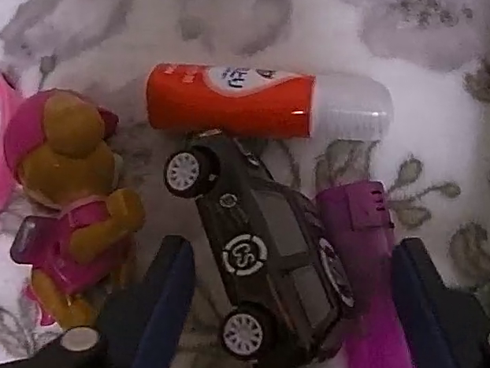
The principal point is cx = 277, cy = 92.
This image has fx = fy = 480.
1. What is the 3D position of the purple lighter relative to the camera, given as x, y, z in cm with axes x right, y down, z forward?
(2.6, 5.9, 12.1)
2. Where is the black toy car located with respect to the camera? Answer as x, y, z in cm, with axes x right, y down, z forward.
(-0.4, 3.3, 11.1)
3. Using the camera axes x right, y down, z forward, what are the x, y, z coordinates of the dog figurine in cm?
(-6.3, 2.0, 13.4)
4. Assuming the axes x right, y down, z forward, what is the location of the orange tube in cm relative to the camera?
(-1.2, -0.5, 14.1)
